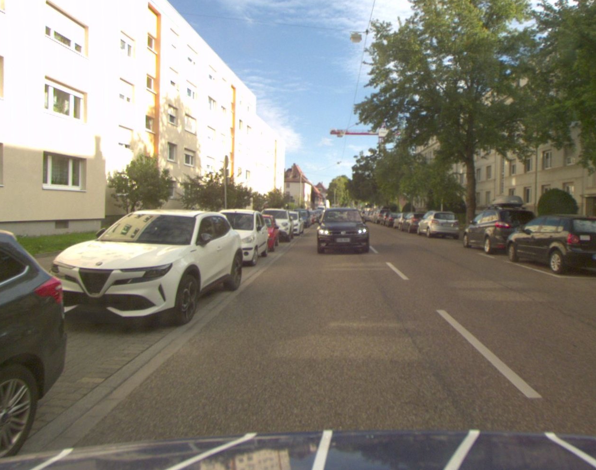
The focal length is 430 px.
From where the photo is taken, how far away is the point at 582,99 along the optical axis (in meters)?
13.7

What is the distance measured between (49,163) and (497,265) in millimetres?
16087

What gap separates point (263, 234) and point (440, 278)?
228 inches

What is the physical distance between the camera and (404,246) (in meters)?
17.4

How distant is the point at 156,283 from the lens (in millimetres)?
5640

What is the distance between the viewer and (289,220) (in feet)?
70.1

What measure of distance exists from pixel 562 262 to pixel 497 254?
5.46 metres

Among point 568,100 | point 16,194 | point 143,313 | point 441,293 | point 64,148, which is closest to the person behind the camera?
point 143,313

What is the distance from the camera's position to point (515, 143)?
27.3 metres

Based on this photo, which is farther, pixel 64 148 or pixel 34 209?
pixel 64 148

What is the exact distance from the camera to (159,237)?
765cm

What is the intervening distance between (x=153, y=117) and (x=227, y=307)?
2568cm

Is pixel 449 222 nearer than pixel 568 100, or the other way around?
pixel 568 100

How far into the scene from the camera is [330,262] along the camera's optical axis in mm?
13711

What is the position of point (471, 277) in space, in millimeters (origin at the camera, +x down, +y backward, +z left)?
(972, -9783, -4054)

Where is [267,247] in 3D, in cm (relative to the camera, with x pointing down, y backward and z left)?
(41, -1448, 92)

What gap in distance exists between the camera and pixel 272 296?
8.67 m

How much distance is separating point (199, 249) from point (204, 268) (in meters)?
0.30

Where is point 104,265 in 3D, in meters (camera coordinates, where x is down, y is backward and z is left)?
(0.38, -5.69, 2.39)

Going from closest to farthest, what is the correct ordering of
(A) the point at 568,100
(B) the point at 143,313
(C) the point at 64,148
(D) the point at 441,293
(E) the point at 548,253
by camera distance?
1. (B) the point at 143,313
2. (D) the point at 441,293
3. (E) the point at 548,253
4. (A) the point at 568,100
5. (C) the point at 64,148

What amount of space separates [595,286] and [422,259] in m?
5.06

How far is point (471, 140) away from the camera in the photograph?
31197mm

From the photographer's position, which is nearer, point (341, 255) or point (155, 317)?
point (155, 317)
